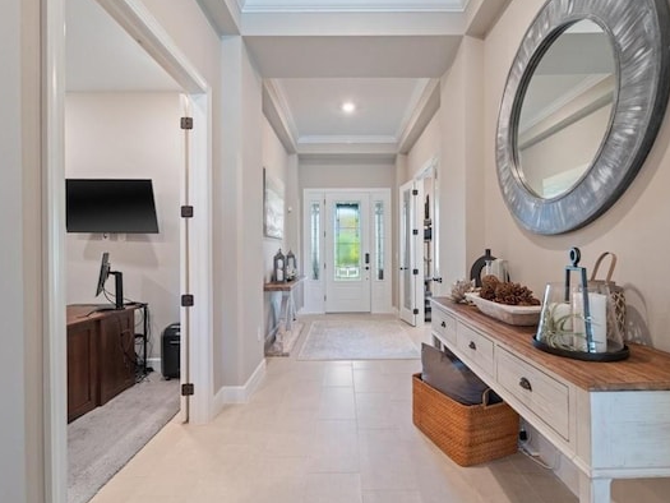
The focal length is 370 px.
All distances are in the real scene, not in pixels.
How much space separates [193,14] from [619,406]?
9.52 ft

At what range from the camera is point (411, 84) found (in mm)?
4228

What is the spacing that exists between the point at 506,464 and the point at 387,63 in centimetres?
309

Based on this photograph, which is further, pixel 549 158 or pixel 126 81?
pixel 126 81

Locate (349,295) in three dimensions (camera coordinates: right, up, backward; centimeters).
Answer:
(28, -83, -685)

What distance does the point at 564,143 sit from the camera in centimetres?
169

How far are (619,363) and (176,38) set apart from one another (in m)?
2.60

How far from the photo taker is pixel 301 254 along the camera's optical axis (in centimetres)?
679

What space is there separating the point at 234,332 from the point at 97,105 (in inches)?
108

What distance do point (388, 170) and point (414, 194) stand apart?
1385 mm

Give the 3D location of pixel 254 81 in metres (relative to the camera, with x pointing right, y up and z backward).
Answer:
(-0.70, 1.50, -3.29)

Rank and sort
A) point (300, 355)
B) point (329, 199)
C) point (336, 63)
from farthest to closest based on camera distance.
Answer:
point (329, 199) → point (300, 355) → point (336, 63)

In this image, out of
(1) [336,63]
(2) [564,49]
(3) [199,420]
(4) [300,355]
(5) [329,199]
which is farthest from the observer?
(5) [329,199]

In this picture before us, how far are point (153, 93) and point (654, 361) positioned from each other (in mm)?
4298

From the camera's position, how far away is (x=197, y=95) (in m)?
2.56

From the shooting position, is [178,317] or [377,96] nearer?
[178,317]

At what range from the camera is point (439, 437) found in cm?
214

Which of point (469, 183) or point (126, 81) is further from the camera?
point (126, 81)

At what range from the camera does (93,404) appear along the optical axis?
2.87 m

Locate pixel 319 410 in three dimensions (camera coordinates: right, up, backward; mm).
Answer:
(-109, -1186, -2713)

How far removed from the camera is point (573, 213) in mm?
1597

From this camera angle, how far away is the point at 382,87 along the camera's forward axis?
168 inches

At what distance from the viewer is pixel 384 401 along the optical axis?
2.87 metres
